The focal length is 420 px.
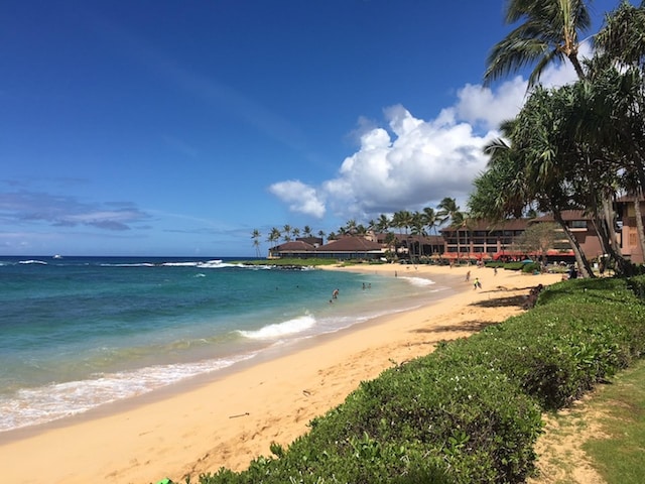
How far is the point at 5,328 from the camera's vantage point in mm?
18547

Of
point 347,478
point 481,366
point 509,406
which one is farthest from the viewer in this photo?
point 481,366

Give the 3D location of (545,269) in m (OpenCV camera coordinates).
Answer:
(21.20, 2.63, 39.59)

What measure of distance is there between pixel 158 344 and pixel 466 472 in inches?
555

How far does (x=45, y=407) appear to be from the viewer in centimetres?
857

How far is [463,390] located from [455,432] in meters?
0.52

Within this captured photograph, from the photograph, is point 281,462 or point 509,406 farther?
point 509,406

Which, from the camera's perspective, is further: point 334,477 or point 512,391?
point 512,391

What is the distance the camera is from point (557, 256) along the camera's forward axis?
2244 inches

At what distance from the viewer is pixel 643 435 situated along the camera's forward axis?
4070 mm

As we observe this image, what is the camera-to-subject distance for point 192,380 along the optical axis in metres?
10.4

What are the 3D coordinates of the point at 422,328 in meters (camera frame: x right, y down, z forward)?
(3.51, 3.02, 14.60)

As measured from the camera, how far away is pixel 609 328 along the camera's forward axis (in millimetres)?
6430

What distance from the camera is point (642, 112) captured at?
939 cm

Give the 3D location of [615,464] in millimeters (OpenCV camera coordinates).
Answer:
(2542, 1930, 3621)

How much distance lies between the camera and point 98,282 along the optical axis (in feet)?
159

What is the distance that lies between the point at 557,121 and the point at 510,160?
13.6ft

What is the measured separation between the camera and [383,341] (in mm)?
13125

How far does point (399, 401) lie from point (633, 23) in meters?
10.4

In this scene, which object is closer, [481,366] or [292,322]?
[481,366]

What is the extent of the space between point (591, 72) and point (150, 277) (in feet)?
194

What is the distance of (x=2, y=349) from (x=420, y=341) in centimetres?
1387

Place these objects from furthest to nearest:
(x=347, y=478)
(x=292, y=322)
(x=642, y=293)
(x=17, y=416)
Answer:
(x=292, y=322), (x=642, y=293), (x=17, y=416), (x=347, y=478)
